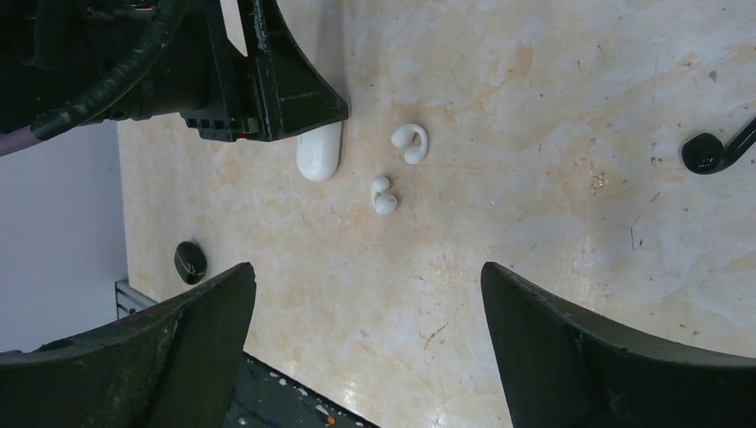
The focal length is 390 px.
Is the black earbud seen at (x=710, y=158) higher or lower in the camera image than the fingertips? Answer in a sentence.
The black earbud seen at (x=710, y=158) is higher in the camera image.
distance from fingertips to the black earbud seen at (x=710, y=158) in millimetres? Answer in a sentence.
Measured from the fingertips, the black earbud seen at (x=710, y=158) is 156mm away.
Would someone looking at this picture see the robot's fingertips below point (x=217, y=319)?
No.
